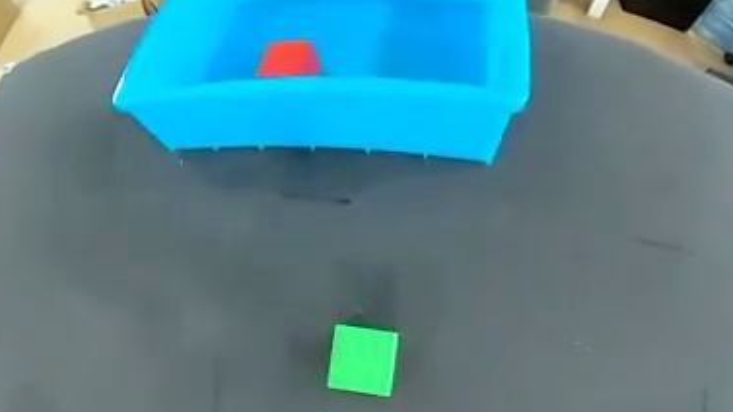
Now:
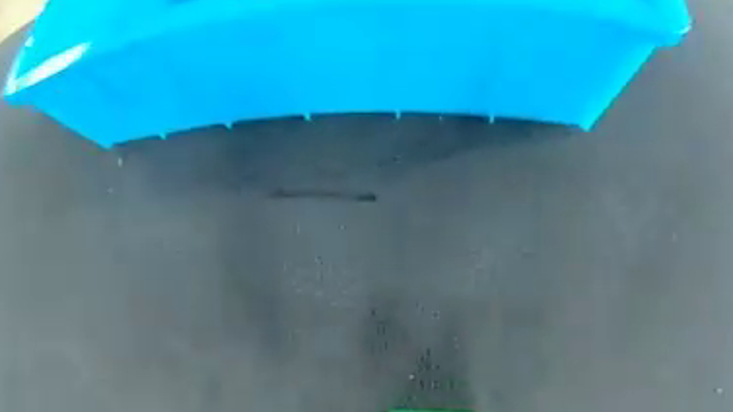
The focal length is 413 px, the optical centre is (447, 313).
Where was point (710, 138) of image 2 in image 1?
[590, 168]
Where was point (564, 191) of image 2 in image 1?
[468, 203]
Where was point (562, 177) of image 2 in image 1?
[468, 194]
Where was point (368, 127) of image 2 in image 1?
[349, 157]
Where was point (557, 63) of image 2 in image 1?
[458, 123]
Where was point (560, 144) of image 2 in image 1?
[470, 173]
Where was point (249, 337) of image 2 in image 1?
[262, 281]
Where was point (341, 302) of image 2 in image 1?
[322, 262]
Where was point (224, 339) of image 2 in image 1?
[245, 281]
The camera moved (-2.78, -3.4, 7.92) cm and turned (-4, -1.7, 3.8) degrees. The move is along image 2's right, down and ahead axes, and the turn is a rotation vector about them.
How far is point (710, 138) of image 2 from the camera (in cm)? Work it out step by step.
In image 1: (590, 168)
Lens distortion: too large to triangulate
Estimated depth ~ 14.2 cm
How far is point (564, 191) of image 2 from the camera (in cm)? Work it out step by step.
In image 1: (468, 203)
Lens distortion: too large to triangulate
Estimated depth ~ 13.7 cm
